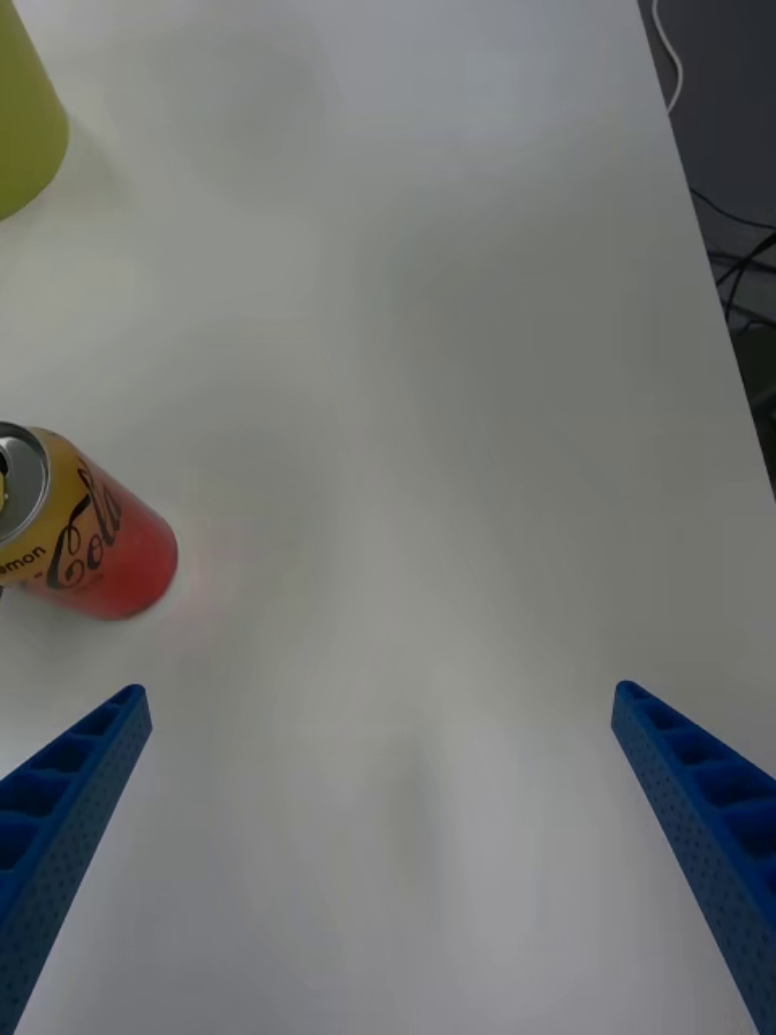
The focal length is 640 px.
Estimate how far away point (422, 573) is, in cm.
34.3
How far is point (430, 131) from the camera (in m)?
0.444
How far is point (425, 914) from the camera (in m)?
0.292
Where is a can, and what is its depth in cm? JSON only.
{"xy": [60, 523], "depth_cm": 24.3}
